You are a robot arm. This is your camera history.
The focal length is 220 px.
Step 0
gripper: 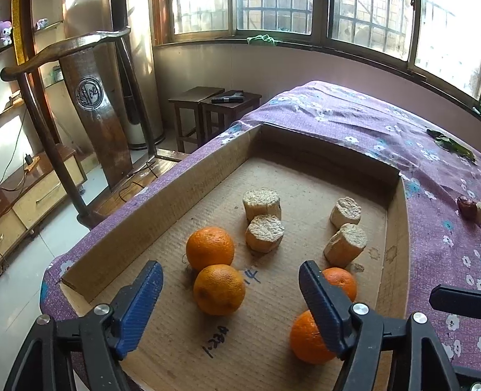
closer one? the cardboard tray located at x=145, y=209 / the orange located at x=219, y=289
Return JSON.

{"estimate": "orange"}

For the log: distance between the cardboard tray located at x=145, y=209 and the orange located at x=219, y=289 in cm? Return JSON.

{"estimate_cm": 9.2}

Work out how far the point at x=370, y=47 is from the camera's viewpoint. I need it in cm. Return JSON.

{"estimate_cm": 106.4}

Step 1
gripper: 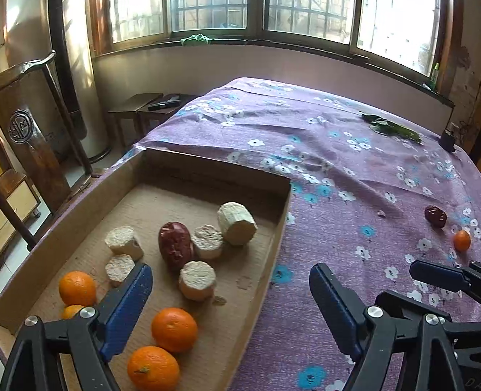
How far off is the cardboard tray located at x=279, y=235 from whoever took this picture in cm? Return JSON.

{"estimate_cm": 19.8}

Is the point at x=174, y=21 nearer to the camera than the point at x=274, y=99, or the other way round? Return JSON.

{"estimate": "point at x=274, y=99"}

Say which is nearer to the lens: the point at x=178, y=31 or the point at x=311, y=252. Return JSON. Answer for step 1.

{"estimate": "point at x=311, y=252"}

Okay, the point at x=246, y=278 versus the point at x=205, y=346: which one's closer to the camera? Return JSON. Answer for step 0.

{"estimate": "point at x=205, y=346"}

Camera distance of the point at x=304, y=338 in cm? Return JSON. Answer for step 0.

{"estimate_cm": 10.4}

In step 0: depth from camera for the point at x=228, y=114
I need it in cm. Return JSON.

{"estimate_cm": 128.2}

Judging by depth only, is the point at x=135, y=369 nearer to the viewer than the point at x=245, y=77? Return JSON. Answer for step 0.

{"estimate": true}

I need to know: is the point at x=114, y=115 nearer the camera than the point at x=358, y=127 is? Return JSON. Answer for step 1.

{"estimate": false}

